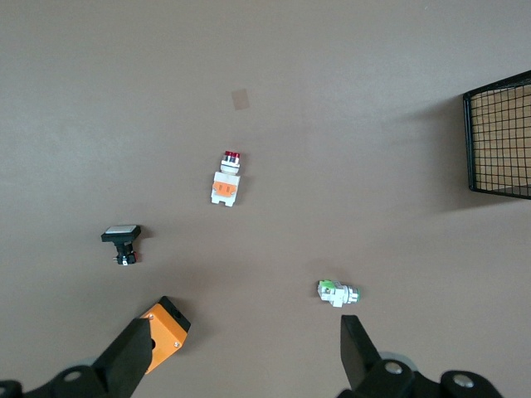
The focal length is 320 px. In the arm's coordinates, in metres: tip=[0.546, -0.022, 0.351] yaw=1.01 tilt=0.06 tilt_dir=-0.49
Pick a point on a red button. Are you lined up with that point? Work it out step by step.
Red button: pixel (226, 180)
Where the gripper would land: (261, 209)
Offset right in the image: about -0.049 m
Offset up in the image: about 0.050 m
Image right, in the arm's axes = (cos(yaw), sin(yaw)) = (cos(1.01), sin(1.01)) = (0.532, 0.847)
Image up, in the arm's axes = (-sin(yaw), cos(yaw)) = (-0.847, 0.532)
Move = offset right * image right + offset up * image up = -0.049 * (0.532, 0.847) + 0.050 * (-0.847, 0.532) = (-0.068, -0.015) m
New position = tip + move = (0.546, -0.022) + (-0.068, -0.015) = (0.478, -0.037) m
Length of the move = sqrt((-0.068)^2 + (-0.015)^2) = 0.070 m
Lined up (within 0.02 m)? 0.070 >= 0.02, so no
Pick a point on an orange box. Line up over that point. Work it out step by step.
Orange box: pixel (164, 332)
Where the gripper would land: (261, 209)
Offset right in the image: about -0.146 m
Offset up in the image: about -0.174 m
Image right, in the arm's axes = (cos(yaw), sin(yaw)) = (cos(1.01), sin(1.01)) = (0.532, 0.847)
Image up, in the arm's axes = (-sin(yaw), cos(yaw)) = (-0.847, 0.532)
Move = offset right * image right + offset up * image up = -0.146 * (0.532, 0.847) + (-0.174) * (-0.847, 0.532) = (0.070, -0.216) m
New position = tip + move = (0.546, -0.022) + (0.070, -0.216) = (0.616, -0.238) m
Length of the move = sqrt(0.070^2 + (-0.216)^2) = 0.227 m
Lined up before the move (within 0.02 m)? 0.227 >= 0.02, so no
